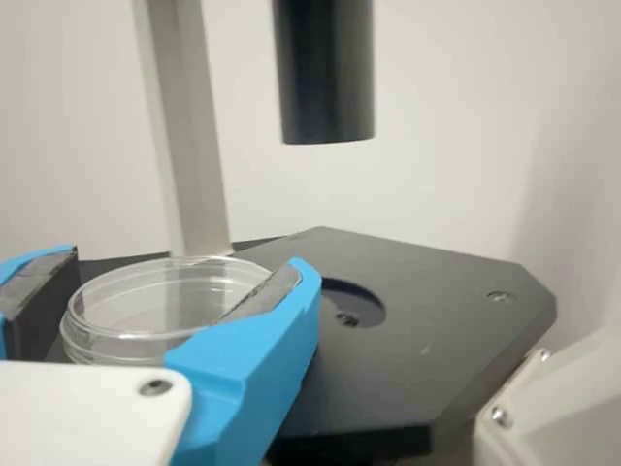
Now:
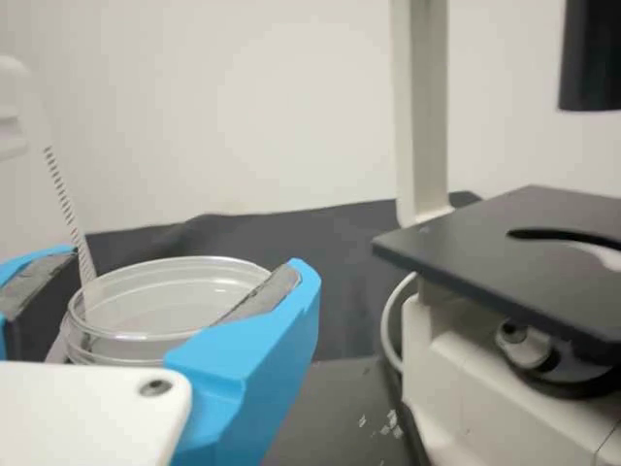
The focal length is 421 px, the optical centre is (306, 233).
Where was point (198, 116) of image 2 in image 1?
out of view
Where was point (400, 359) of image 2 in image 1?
hidden
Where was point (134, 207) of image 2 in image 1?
out of view
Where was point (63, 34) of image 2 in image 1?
out of view
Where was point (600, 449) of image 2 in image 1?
out of view
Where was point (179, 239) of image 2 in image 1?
out of view
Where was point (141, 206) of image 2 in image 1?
out of view
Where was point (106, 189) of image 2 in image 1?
out of view
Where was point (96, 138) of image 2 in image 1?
out of view
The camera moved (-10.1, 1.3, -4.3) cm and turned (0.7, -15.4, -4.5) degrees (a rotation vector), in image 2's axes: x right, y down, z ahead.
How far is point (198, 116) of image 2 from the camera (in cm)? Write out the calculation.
Same point in image 1: out of view, so can't triangulate
Depth ≈ 84.7 cm
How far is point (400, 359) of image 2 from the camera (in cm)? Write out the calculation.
Same point in image 1: hidden, so can't triangulate
Depth ≈ 37.9 cm
